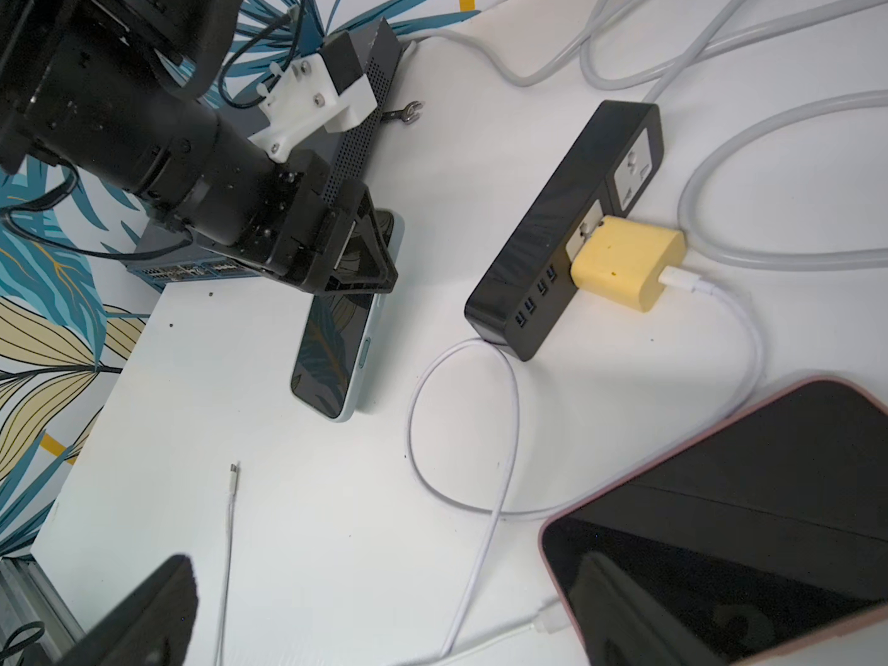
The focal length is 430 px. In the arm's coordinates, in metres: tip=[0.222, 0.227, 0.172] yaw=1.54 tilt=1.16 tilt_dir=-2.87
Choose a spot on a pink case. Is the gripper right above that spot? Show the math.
Pink case: pixel (771, 518)
Going straight down, the gripper lands at: (571, 619)
Offset right in the image ≈ 0.089 m
Offset up in the image ≈ 0.031 m
Image right, in the arm's axes = (cos(yaw), sin(yaw)) = (cos(1.54), sin(1.54)) = (0.031, 1.000)
Image up, in the arm's axes = (-sin(yaw), cos(yaw)) = (-1.000, 0.031)
Move = offset right × image right + offset up × image up = 0.089 × (0.031, 1.000) + 0.031 × (-1.000, 0.031) = (-0.028, 0.090) m
New position = tip + move = (0.222, 0.227) + (-0.028, 0.090) = (0.194, 0.317) m
Length of the move = √((-0.028)² + 0.090²) = 0.094 m
Lined up (within 0.02 m)? 0.094 ≥ 0.02, so no
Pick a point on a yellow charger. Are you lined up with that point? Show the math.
Yellow charger: pixel (626, 269)
Going straight down, the gripper lands at: (571, 619)
Offset right in the image ≈ 0.072 m
Offset up in the image ≈ 0.149 m
Image right, in the arm's axes = (cos(yaw), sin(yaw)) = (cos(1.54), sin(1.54)) = (0.031, 1.000)
Image up, in the arm's axes = (-sin(yaw), cos(yaw)) = (-1.000, 0.031)
Move = offset right × image right + offset up × image up = 0.072 × (0.031, 1.000) + 0.149 × (-1.000, 0.031) = (-0.147, 0.077) m
New position = tip + move = (0.222, 0.227) + (-0.147, 0.077) = (0.075, 0.304) m
Length of the move = √((-0.147)² + 0.077²) = 0.166 m
Lined up (within 0.02 m)? 0.166 ≥ 0.02, so no
